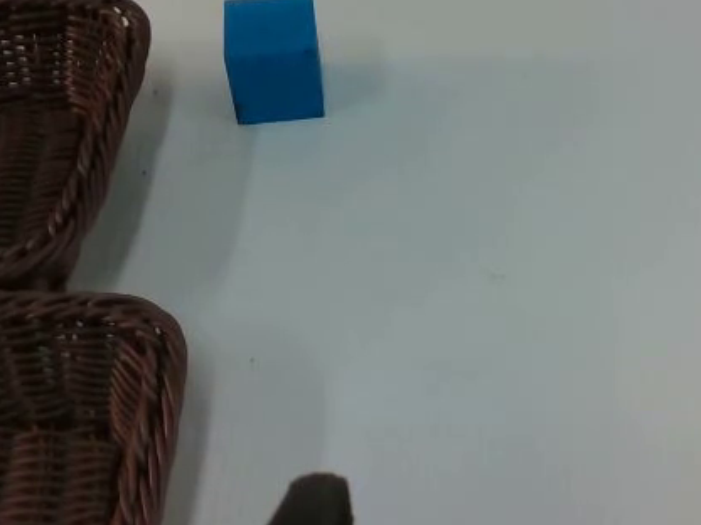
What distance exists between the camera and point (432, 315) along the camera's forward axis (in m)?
0.480

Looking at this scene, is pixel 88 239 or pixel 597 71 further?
pixel 597 71

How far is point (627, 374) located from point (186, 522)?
0.655 ft

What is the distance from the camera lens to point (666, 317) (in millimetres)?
470

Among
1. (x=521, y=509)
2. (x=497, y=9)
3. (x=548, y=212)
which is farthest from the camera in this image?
(x=497, y=9)

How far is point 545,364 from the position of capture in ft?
1.502

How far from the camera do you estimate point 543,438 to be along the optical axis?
1.422 ft

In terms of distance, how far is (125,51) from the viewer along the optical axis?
520 millimetres

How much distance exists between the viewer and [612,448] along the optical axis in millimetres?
428

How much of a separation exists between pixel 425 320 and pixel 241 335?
0.283 ft

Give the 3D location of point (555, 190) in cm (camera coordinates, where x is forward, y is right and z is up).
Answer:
(52.7, 10.6, 3.7)

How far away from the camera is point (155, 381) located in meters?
0.382

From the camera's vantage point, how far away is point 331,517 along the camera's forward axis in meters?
0.103

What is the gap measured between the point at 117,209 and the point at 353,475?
203 millimetres

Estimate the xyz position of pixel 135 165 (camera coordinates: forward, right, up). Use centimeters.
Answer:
(56.2, -11.6, 5.3)

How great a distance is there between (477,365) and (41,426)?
7.47 inches

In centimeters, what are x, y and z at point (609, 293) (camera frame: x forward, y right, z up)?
(48.1, 12.2, -1.5)

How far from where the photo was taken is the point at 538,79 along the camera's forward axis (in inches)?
23.01

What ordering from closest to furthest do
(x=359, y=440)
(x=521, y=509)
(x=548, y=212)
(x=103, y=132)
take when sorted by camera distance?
1. (x=521, y=509)
2. (x=359, y=440)
3. (x=103, y=132)
4. (x=548, y=212)

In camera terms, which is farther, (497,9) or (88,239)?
(497,9)

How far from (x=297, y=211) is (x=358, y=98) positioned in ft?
0.304

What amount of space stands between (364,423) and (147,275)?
0.459 ft

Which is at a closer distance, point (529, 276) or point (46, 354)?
point (46, 354)
